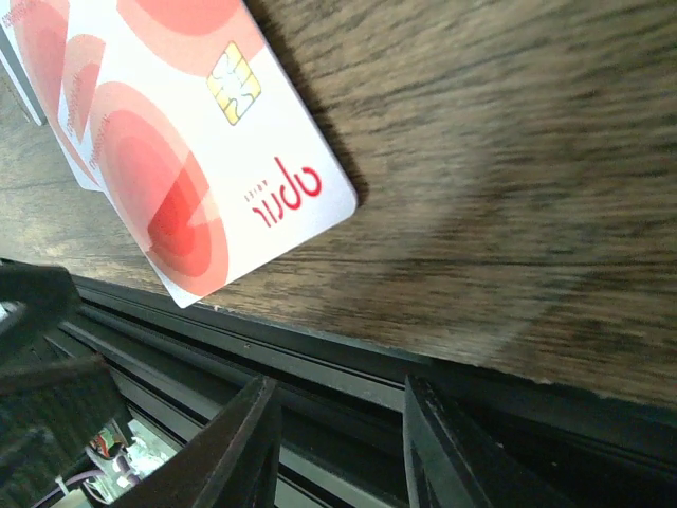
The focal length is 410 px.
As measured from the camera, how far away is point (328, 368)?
118mm

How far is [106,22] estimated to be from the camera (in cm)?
8.3

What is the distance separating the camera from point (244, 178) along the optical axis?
75 millimetres

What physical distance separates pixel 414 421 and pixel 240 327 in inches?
3.09

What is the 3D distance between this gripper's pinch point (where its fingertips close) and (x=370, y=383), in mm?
14

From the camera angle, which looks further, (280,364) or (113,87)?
(280,364)

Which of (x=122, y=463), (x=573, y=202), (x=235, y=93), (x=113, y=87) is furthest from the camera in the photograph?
(x=122, y=463)

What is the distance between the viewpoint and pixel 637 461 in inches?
2.74

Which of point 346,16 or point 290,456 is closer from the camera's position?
point 346,16

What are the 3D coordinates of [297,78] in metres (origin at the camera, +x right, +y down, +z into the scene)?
(-0.006, -0.025, 0.059)

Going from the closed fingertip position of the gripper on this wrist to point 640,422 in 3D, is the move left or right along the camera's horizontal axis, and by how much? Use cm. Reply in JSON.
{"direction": "right", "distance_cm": 4.9}

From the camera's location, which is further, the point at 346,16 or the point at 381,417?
the point at 381,417

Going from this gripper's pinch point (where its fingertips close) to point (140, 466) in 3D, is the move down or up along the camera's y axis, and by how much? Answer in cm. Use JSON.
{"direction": "down", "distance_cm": 11.3}

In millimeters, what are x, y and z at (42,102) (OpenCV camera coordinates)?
(-89, -46, 124)

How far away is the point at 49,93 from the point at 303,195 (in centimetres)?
9.9

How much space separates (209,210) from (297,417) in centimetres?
7.3

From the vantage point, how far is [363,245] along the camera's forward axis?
0.07 meters

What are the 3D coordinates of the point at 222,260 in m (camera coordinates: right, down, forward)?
(-0.026, 0.002, 0.094)

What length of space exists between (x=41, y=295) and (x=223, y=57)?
0.10 meters

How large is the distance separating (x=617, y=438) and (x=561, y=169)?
55mm

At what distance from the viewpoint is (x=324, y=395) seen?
12.6cm

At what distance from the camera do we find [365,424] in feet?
0.37

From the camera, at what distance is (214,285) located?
4.02 inches

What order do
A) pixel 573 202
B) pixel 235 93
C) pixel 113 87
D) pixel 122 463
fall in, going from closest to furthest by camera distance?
pixel 573 202
pixel 235 93
pixel 113 87
pixel 122 463

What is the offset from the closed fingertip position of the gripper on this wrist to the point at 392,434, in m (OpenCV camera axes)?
(0.013, 0.012, 0.011)

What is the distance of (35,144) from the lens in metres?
0.15

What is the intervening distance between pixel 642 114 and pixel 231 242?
73mm
